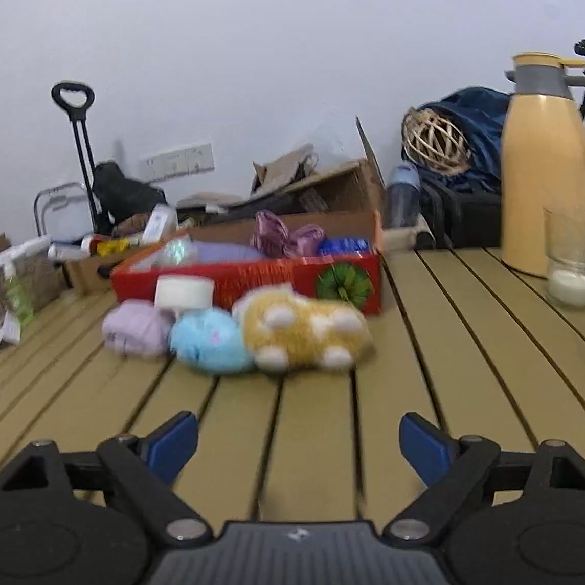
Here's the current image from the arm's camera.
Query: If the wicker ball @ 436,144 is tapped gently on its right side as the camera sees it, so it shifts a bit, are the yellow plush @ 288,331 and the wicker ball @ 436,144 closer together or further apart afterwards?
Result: closer together
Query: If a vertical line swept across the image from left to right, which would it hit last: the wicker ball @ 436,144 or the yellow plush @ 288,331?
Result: the wicker ball
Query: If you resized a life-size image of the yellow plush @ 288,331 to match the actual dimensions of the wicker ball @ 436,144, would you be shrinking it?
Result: no
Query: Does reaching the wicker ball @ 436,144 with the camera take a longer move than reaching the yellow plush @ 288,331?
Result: yes
